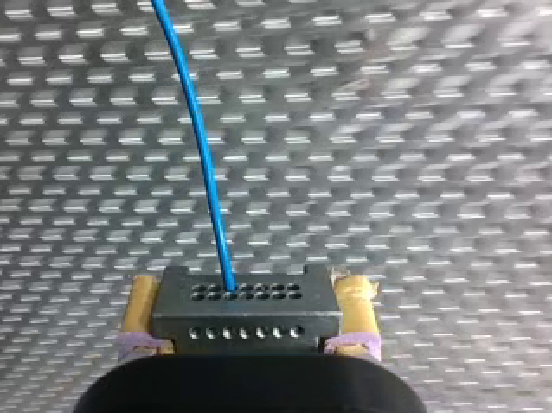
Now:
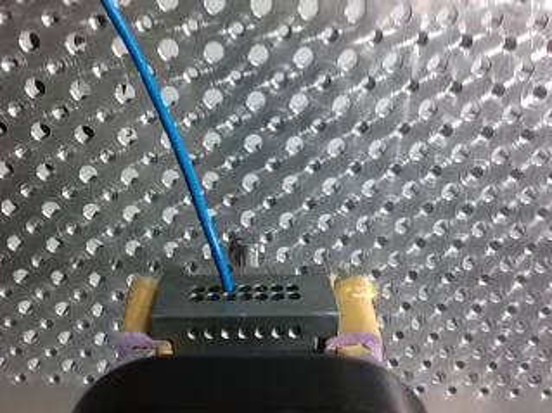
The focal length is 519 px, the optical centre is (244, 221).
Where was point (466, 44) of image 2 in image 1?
out of view
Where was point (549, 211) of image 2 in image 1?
out of view
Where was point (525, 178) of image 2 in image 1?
out of view
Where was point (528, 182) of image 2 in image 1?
out of view
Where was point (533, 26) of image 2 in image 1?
out of view
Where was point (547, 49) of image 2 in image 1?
out of view
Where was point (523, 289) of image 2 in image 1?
out of view
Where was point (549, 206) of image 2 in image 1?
out of view
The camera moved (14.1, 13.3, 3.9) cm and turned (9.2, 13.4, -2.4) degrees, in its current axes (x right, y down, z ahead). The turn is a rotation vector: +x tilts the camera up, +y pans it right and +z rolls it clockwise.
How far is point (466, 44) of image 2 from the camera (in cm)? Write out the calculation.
In image 1: out of view, so can't triangulate
Estimated depth: about 23.0 cm
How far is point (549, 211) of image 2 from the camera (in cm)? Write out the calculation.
In image 1: out of view, so can't triangulate
Estimated depth: about 26.8 cm
